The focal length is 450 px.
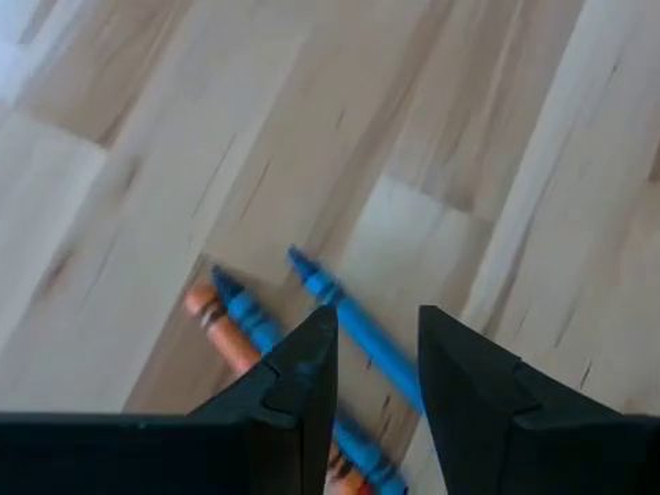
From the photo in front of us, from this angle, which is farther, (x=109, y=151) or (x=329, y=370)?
(x=109, y=151)

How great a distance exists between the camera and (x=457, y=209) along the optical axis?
0.153 meters

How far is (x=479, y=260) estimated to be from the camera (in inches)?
5.91

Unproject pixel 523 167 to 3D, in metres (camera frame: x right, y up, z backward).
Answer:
(0.068, 0.028, -0.155)

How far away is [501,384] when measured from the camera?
6.6 centimetres

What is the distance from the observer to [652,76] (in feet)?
0.527

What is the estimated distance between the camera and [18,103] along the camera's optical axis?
0.514 feet

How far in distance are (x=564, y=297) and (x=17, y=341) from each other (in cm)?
18.1

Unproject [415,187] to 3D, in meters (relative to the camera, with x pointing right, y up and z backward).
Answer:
(0.030, 0.021, -0.154)

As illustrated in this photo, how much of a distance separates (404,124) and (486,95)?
3.2cm

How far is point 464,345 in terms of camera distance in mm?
80

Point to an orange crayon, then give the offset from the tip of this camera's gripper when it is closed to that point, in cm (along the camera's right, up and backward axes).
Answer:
(213, 323), offset (-5.0, -0.4, -3.3)

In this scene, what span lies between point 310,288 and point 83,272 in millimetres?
75

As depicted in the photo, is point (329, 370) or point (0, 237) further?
point (0, 237)

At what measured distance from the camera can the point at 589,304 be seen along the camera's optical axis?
0.148 meters

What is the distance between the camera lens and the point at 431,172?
155mm

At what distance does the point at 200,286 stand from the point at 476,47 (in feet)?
0.426

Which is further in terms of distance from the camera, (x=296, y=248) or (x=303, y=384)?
(x=296, y=248)
